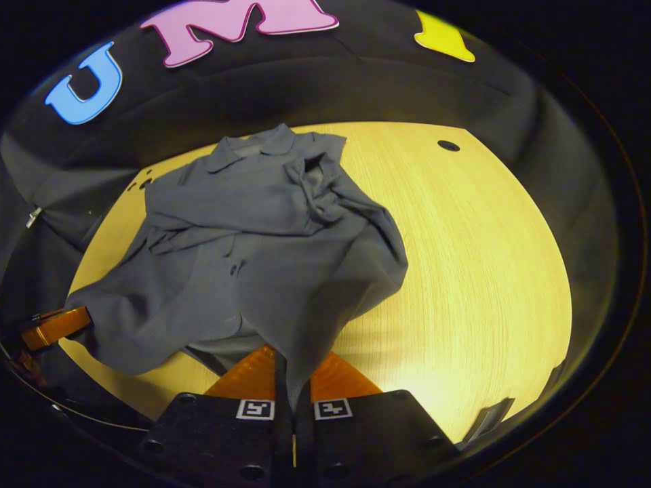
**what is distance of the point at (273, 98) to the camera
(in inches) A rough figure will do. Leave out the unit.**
15

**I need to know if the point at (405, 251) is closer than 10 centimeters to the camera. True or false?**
false

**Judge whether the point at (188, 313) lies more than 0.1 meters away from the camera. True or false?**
true

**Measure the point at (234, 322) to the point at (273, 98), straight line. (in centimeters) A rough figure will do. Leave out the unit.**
52

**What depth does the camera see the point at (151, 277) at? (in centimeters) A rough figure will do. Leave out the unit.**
26

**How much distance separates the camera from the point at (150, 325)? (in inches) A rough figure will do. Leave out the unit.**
8

